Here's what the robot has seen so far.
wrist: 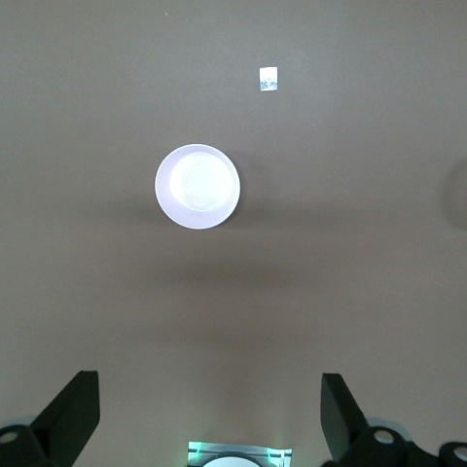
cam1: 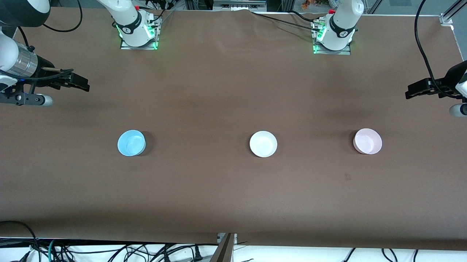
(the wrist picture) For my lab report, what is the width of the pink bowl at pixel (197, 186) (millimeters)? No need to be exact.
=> ~124 mm
